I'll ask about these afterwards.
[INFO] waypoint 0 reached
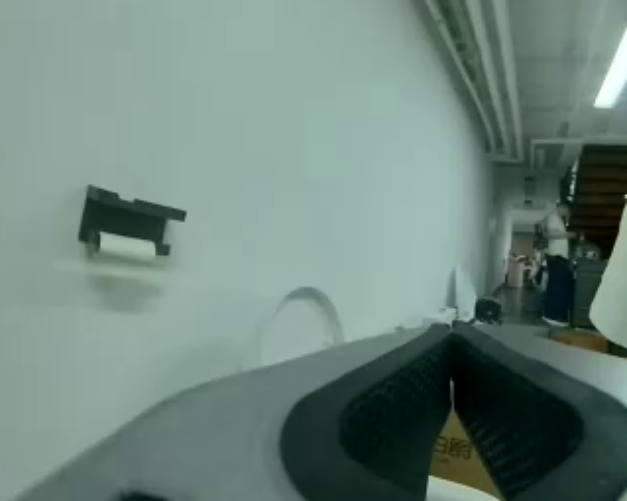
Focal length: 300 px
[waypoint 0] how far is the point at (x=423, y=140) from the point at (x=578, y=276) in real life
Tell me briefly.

Straight line: 263 cm.

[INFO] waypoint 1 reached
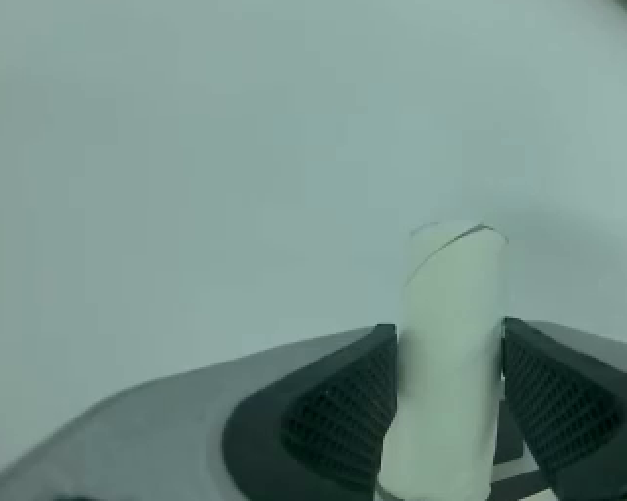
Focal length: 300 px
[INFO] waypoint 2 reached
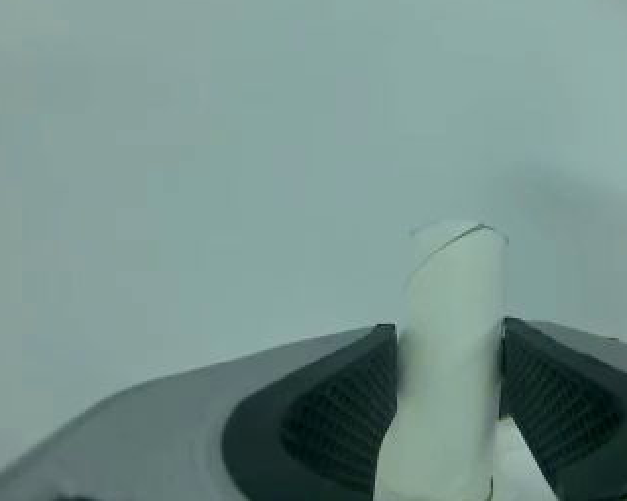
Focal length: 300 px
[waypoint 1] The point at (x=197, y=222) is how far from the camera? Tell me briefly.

Estimated at 28 cm.

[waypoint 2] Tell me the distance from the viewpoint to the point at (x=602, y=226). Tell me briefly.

27 cm, roughly.

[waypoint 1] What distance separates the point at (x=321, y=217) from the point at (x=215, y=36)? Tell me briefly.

About 25 cm, straight-line.

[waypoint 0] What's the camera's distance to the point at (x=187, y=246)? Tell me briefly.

The depth is 74 cm.

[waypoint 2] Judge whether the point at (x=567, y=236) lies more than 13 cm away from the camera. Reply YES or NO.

YES

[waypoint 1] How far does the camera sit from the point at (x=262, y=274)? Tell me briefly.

27 cm.

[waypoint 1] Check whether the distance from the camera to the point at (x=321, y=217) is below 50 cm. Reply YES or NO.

YES

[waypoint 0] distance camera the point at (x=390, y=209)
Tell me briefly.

Around 148 cm.

